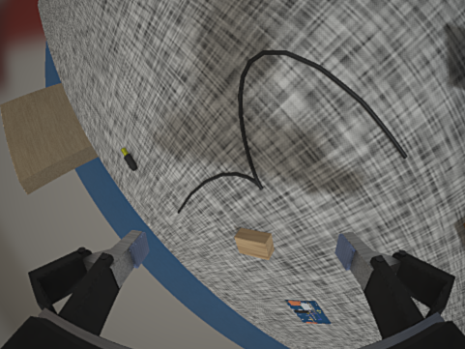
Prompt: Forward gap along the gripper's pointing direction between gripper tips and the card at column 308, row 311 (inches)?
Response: 4.2 in

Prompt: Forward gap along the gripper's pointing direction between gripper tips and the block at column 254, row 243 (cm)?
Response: 9.0 cm

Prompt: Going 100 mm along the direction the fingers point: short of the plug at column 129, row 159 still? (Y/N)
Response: Y

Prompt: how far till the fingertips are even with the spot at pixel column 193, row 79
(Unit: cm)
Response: 9.3 cm

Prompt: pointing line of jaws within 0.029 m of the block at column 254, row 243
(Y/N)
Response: N

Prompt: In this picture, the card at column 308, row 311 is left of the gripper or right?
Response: Right

